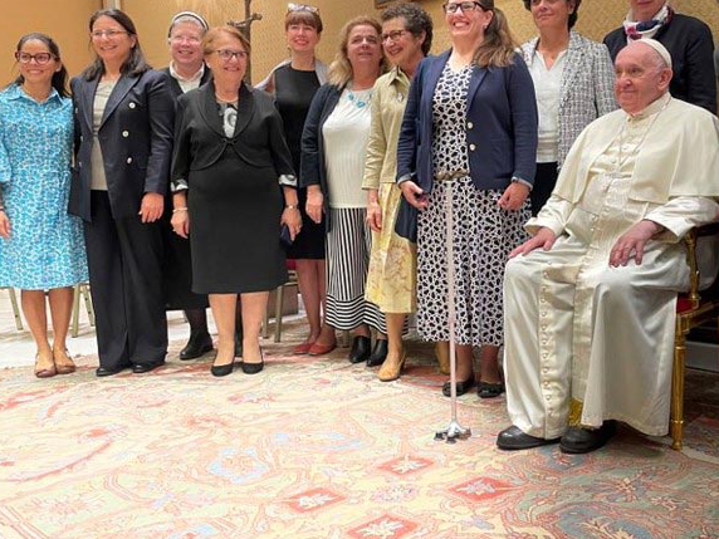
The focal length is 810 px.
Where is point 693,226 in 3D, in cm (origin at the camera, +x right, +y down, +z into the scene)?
(119, -15, 279)

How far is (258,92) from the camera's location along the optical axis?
13.9 feet

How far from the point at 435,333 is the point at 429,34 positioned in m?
1.52

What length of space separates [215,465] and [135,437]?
0.54 m

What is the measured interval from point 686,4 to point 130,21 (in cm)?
288

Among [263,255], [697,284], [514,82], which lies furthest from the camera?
[263,255]

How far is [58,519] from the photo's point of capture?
259 centimetres

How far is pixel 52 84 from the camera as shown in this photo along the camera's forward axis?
175 inches

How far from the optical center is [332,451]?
3.01 meters

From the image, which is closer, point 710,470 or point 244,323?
point 710,470

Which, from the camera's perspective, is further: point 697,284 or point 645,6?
point 645,6

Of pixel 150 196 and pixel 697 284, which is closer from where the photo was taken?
pixel 697 284

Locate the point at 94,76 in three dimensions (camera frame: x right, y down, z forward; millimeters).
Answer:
(-1386, -1021, 4355)

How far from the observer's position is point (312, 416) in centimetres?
345

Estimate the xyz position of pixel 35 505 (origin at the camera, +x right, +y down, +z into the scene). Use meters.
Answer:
(-1.02, 0.74, 2.71)

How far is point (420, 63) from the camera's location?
3.73 metres

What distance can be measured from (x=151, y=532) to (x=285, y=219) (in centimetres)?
211

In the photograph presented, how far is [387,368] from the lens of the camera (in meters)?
4.00

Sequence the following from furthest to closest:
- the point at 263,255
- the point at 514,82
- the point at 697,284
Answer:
1. the point at 263,255
2. the point at 514,82
3. the point at 697,284

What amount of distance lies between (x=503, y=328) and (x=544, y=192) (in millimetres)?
711

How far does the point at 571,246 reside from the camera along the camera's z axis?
10.1 feet

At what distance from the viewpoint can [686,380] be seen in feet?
12.4

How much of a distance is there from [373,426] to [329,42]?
3.77 metres
